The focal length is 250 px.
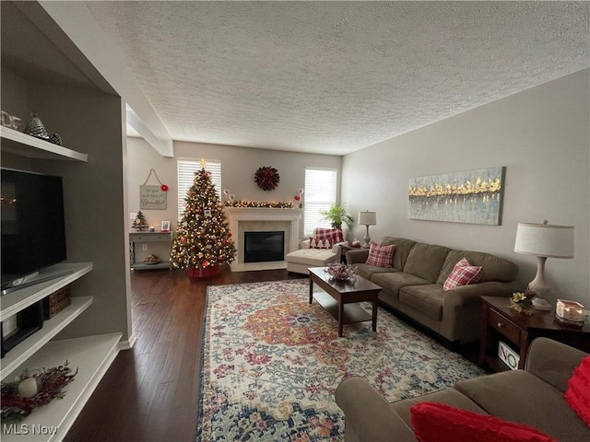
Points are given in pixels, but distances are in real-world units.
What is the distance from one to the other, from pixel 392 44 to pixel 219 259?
4115 millimetres

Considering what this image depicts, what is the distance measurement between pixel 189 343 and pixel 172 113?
3.03 metres

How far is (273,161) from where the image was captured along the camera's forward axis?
5711 mm

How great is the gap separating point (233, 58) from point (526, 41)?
7.47 ft

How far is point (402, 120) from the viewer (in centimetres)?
361

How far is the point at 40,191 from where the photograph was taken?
177 centimetres

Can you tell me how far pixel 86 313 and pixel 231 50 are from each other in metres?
2.67

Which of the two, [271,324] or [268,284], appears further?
[268,284]

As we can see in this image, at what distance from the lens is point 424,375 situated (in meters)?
2.06

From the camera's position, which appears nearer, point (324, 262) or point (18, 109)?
point (18, 109)

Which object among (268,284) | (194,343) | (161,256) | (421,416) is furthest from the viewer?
(161,256)

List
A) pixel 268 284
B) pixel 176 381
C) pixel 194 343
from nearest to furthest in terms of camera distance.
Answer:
pixel 176 381 → pixel 194 343 → pixel 268 284

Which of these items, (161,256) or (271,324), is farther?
(161,256)

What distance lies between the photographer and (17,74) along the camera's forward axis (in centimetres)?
189

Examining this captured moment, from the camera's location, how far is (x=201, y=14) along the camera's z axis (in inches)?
63.7

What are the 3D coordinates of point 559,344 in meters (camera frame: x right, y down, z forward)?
(1.55, 0.73, 1.44)

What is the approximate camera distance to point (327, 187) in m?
6.30

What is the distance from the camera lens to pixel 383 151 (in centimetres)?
478

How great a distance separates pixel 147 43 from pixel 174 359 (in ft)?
8.78

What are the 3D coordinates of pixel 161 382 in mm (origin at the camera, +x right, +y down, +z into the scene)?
(-1050, 1275, 1935)

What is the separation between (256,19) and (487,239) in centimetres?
330

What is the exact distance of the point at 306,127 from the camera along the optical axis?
4.01 metres

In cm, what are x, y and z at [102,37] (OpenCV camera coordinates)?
(-142, -136, 181)
